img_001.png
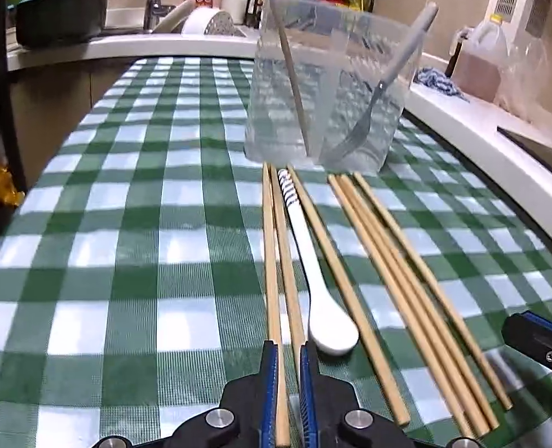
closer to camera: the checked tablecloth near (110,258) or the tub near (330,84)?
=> checked tablecloth
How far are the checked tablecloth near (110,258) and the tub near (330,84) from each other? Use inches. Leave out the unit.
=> 8.7
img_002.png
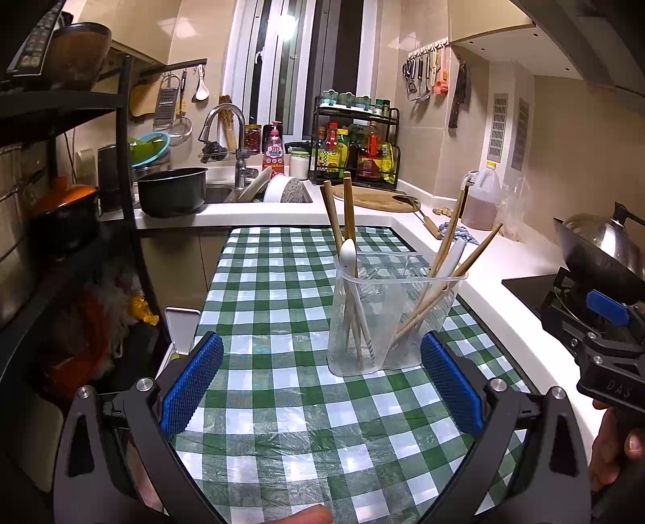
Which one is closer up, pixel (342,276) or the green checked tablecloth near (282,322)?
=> pixel (342,276)
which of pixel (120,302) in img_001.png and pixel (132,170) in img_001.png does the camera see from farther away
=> pixel (132,170) in img_001.png
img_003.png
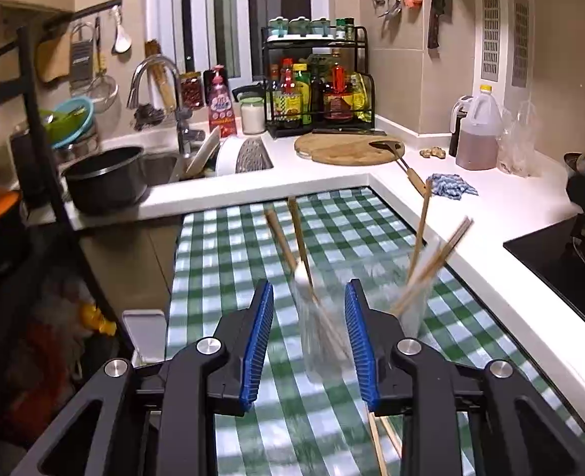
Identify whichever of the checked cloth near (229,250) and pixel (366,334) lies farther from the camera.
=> checked cloth near (229,250)
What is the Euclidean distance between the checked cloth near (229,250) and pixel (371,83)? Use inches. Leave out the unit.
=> 32.9
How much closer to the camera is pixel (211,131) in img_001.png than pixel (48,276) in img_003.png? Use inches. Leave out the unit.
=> 12.5
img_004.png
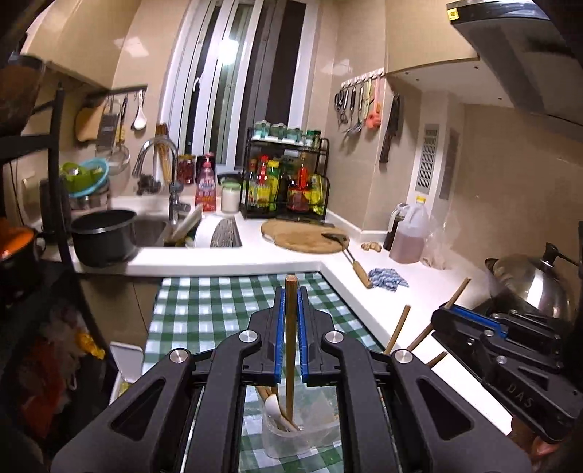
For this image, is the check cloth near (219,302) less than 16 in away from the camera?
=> no
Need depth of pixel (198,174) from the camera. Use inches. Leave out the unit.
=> 39.2
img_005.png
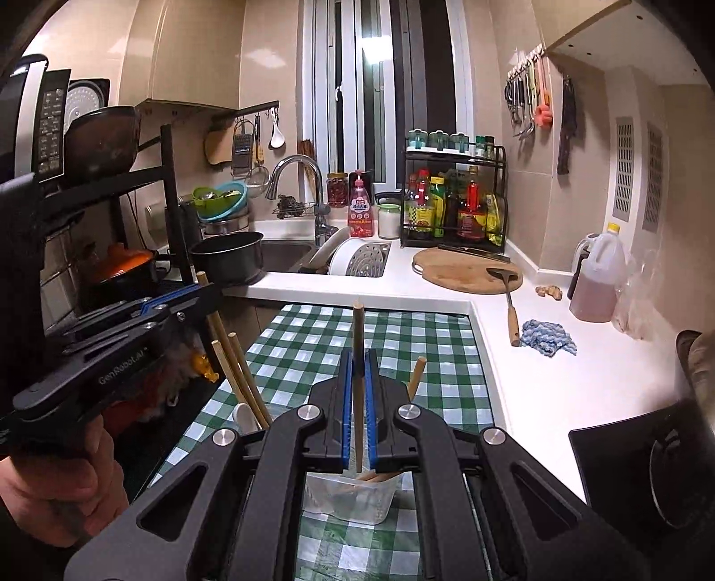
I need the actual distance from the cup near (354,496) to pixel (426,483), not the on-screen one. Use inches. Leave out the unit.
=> 8.7
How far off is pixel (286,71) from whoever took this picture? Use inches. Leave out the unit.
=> 36.1
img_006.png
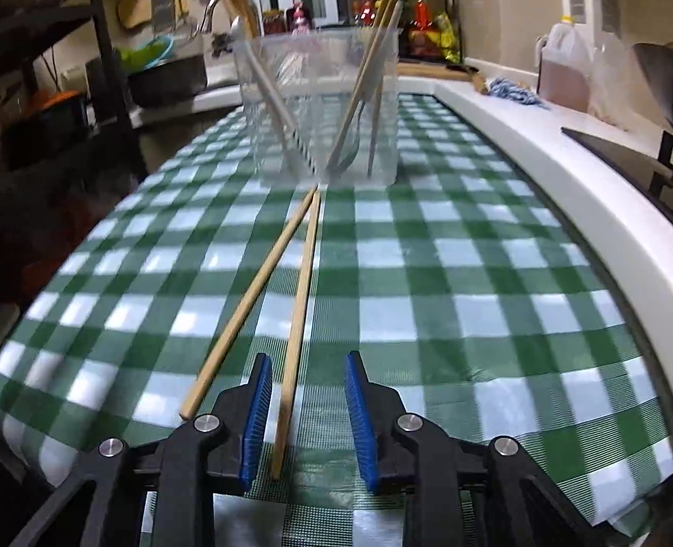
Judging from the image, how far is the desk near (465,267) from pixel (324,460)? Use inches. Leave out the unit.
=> 6.0
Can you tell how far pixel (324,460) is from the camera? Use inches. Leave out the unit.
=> 4.7
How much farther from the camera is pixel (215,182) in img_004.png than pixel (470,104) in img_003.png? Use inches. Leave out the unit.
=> 11.7
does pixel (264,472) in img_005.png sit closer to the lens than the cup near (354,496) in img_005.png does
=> yes
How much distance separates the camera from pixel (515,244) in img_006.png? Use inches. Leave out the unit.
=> 8.9
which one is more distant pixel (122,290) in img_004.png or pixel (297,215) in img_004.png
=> pixel (297,215) in img_004.png
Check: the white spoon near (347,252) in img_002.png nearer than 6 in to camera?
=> no
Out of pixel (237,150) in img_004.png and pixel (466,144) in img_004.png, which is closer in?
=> pixel (466,144) in img_004.png
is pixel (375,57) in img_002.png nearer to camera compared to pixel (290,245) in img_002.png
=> no
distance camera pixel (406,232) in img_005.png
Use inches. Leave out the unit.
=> 39.8
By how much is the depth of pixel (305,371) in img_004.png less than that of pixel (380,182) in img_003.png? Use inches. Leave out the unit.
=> 25.9
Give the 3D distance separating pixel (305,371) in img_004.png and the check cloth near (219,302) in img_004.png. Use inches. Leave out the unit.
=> 19.7
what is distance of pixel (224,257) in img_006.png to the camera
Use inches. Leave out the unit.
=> 9.1
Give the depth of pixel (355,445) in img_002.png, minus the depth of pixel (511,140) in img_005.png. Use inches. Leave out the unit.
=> -22.4
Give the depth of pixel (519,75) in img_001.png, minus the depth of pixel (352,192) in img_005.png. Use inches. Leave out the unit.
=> -16.0
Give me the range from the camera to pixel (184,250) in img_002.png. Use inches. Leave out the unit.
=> 26.7
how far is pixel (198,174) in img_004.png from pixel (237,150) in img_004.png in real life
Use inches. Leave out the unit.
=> 10.0
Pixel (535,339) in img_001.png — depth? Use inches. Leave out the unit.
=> 5.0
